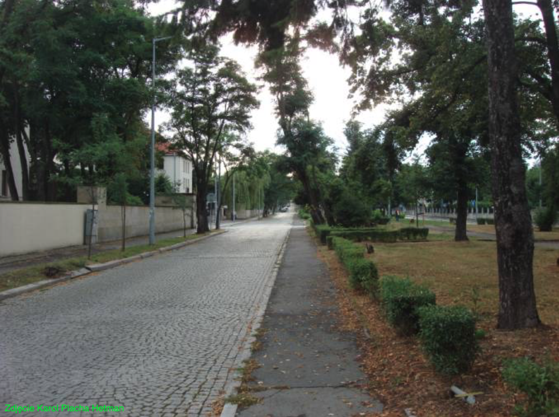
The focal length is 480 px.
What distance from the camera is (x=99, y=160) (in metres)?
17.2

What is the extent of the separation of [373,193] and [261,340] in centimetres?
2550

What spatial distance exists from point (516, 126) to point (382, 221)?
1542 inches

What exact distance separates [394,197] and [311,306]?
53.3 m

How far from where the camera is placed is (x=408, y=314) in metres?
5.88

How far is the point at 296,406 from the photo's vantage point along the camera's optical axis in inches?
164

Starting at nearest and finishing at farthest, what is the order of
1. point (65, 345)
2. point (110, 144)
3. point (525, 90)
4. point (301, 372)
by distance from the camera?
point (301, 372), point (65, 345), point (525, 90), point (110, 144)

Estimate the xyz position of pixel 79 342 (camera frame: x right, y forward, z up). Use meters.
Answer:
(-2.67, 6.40, -1.79)

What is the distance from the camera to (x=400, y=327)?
5.98 metres

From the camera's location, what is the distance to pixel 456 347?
4340 mm

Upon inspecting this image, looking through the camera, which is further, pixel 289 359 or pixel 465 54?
pixel 465 54

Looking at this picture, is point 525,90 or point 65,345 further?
point 525,90

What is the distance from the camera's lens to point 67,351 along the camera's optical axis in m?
5.96

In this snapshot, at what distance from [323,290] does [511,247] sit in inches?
216

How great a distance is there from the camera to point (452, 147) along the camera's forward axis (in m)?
21.7

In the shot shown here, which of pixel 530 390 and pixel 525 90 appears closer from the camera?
pixel 530 390

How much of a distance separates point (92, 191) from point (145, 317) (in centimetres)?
1098

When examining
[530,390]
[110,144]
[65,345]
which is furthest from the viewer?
[110,144]

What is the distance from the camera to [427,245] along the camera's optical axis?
70.3 feet

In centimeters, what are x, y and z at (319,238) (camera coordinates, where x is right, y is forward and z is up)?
(212, 2553, -163)

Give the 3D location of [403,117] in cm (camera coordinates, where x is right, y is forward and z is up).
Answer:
(457, 1764, 337)

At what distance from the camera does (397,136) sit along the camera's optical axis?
16.3 meters

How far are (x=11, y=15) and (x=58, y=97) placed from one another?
3.80 m
